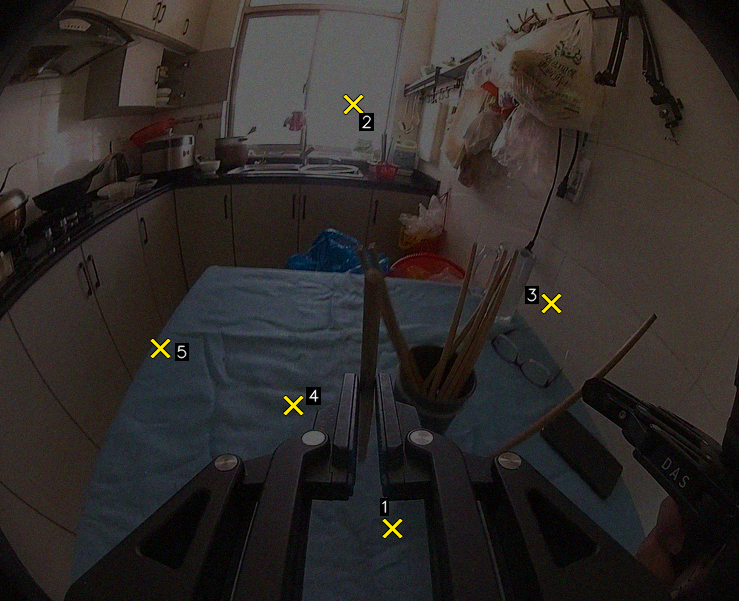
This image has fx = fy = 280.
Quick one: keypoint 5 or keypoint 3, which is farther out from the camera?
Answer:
keypoint 3
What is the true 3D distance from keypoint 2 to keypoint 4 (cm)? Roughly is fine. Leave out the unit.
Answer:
195
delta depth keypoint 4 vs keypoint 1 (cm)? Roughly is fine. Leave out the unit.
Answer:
11
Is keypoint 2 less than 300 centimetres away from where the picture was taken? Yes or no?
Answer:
Yes
